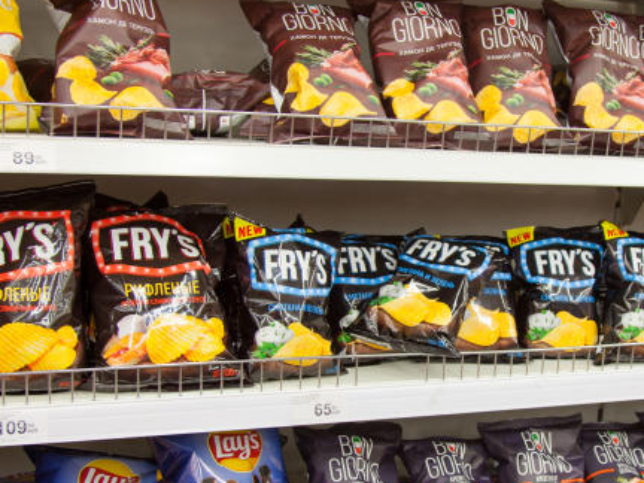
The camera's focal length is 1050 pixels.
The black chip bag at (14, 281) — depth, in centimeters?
That's 133.3 centimeters.
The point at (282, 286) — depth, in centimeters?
That's 147.5 centimeters.
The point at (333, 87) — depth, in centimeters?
That's 147.3 centimeters.
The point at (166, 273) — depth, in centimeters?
That's 141.2 centimeters.
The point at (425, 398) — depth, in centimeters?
That's 147.3 centimeters.
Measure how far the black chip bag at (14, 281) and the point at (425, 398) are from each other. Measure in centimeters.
56.3 centimeters or so.
